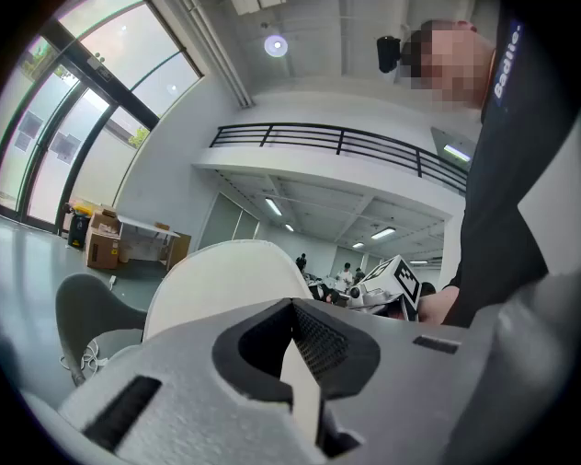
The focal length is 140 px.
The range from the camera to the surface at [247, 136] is 2.6m.
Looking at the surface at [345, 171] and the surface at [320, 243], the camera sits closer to the surface at [345, 171].
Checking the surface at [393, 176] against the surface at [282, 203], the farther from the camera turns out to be the surface at [282, 203].
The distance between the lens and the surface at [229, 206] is 4.3m.
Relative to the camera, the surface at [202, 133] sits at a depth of 2.5m.
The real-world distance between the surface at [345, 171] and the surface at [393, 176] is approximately 0.7m.
